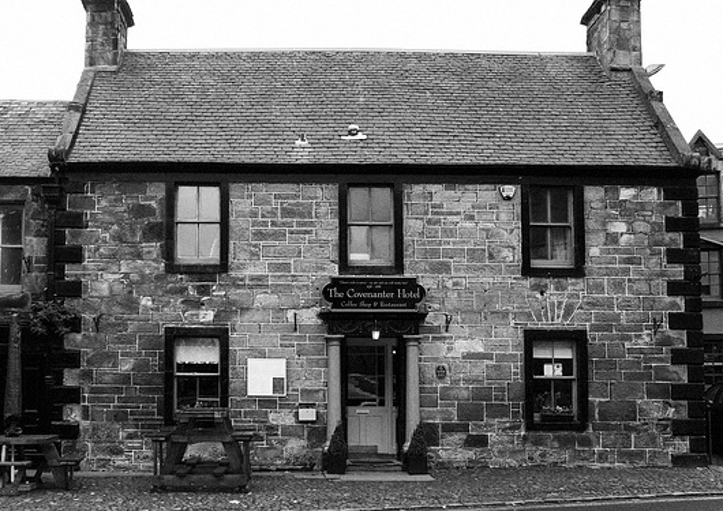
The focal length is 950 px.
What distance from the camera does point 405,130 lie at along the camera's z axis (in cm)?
1799

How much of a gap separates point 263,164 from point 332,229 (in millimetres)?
1679

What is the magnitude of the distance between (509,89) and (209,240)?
23.4 ft

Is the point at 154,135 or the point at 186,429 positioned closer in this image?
the point at 186,429

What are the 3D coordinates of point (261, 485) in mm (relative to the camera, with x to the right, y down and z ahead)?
(-1563, 3593, 14800)

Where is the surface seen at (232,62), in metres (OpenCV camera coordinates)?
(-2.75, -4.13, 20.14)

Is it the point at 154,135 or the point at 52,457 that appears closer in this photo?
the point at 52,457

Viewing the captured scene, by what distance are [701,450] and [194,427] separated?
29.4ft

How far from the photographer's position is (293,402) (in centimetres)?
1647

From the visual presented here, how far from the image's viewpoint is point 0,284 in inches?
699

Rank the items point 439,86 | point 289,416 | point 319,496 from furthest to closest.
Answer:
point 439,86 → point 289,416 → point 319,496

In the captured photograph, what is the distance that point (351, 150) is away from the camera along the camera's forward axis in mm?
17338

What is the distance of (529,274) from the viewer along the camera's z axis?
670 inches

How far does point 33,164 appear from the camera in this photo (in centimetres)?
1792

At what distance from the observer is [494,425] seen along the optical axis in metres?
16.6

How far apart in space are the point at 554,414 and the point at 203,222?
7071 millimetres

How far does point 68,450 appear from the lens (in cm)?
1616

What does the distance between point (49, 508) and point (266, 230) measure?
243 inches

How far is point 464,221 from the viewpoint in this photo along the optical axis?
56.0ft

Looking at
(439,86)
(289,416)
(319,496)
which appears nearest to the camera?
(319,496)

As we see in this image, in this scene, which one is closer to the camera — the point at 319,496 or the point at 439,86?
the point at 319,496

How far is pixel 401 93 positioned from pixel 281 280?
4.99m

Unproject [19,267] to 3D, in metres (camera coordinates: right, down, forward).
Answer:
(-6.44, 0.23, 17.85)
